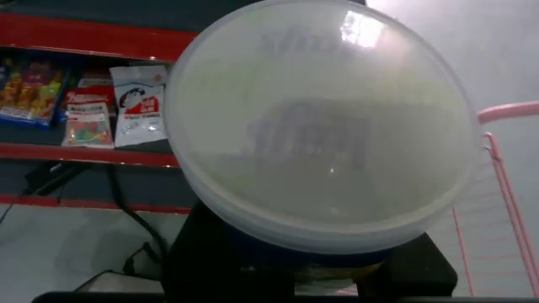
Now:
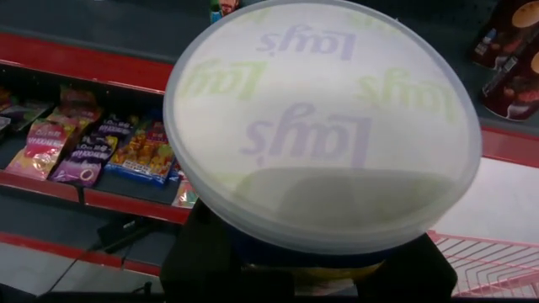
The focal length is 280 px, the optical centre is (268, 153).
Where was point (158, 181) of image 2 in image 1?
[43, 124]
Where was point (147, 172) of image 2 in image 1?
[29, 116]
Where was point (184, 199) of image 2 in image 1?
[72, 138]
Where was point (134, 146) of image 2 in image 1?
[10, 91]
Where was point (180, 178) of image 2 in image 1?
[67, 118]
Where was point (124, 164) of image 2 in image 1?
[2, 111]
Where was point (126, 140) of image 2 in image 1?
[2, 86]
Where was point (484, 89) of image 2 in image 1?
out of view
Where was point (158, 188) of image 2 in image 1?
[45, 132]
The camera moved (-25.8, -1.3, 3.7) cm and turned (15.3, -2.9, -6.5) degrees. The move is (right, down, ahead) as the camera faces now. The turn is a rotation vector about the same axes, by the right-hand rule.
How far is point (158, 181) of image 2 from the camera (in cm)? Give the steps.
In image 1: (43, 124)
Lens distortion: small
Without the rotation = (43, 124) rotated by (-15.3, 2.9, 6.5) degrees = (66, 175)
Disparity in x = 66 - 158 = -92 px
Pixels from centre = 66 - 268 = -202 px
Depth = (focal length × move right - pixels from centre × move ahead) / disparity = (280 × (-25.8) - (-202) × 3.7) / (-92) = (-7224 - (-747.4)) / (-92) = -6476.6 / (-92) = 70.4 cm
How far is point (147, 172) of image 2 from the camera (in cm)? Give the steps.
In image 1: (29, 116)
Lens distortion: small
Without the rotation = (29, 116) rotated by (-15.3, 2.9, 6.5) degrees = (56, 166)
Disparity in x = 56 - 147 = -91 px
Pixels from centre = 56 - 268 = -212 px
Depth = (focal length × move right - pixels from centre × move ahead) / disparity = (280 × (-25.8) - (-212) × 3.7) / (-91) = (-7224 - (-784.4)) / (-91) = -6439.6 / (-91) = 70.8 cm
